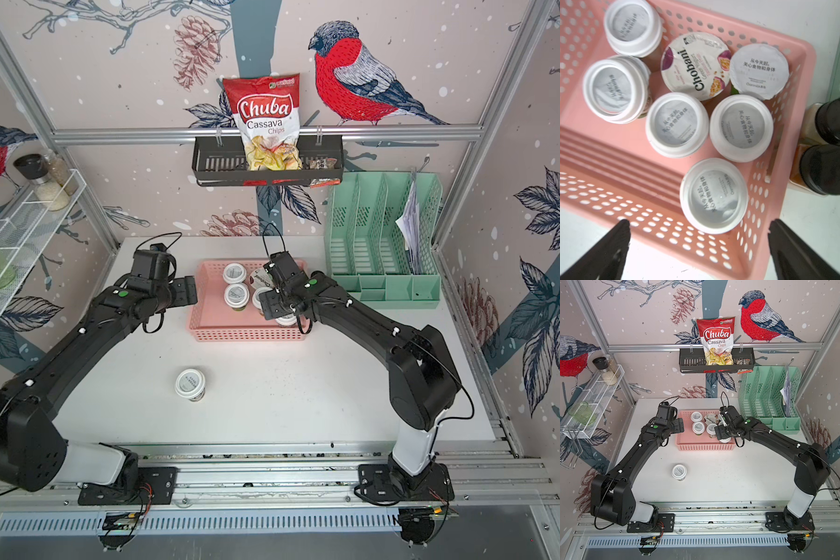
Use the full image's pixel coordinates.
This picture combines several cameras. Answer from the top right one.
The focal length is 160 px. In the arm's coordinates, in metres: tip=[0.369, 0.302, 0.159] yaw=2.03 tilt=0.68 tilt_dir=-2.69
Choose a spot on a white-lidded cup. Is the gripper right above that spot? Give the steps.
White-lidded cup: pixel (713, 196)
Spot straight below the gripper: (699, 206)
Gap right in the picture ~ 0.014 m
Gap up in the picture ~ 0.009 m
Picture right, in the arm's axes = (cos(yaw), sin(yaw)) = (cos(2.03), sin(2.03)) = (-0.443, 0.896)
Picture up, in the arm's axes = (-sin(yaw), cos(yaw)) = (-0.896, -0.443)
Move = gap right * picture right + gap up * picture up = 0.014 * (-0.443, 0.896) + 0.009 * (-0.896, -0.443) = (-0.014, 0.009) m
Target = tip + move = (0.369, 0.302) + (-0.014, 0.009) = (0.355, 0.311) m
Distance to move = sqrt((-0.014)**2 + 0.009**2) = 0.017 m
Lined up (within 0.02 m)? 0.017 < 0.02, so yes
